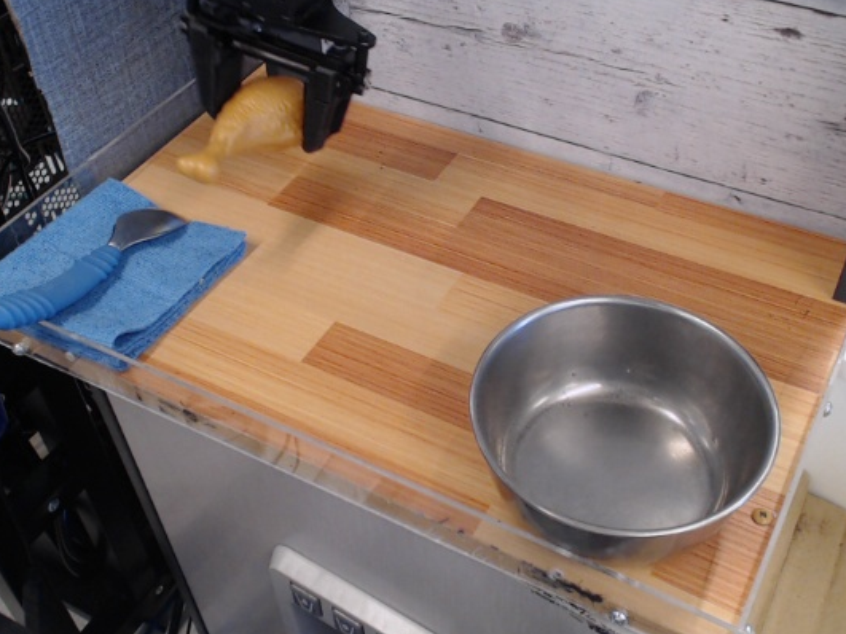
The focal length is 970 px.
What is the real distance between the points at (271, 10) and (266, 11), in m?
0.003
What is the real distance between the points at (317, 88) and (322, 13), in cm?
3.7
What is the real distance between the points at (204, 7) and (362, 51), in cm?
8.5
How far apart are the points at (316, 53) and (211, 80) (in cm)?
5.7
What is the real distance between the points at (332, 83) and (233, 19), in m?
0.069
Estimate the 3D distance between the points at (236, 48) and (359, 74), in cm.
6.6
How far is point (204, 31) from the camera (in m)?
0.472
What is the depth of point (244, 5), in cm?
45.8
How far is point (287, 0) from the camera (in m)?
0.447
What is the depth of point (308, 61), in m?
0.471
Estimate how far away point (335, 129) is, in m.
0.508
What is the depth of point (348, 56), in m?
0.465
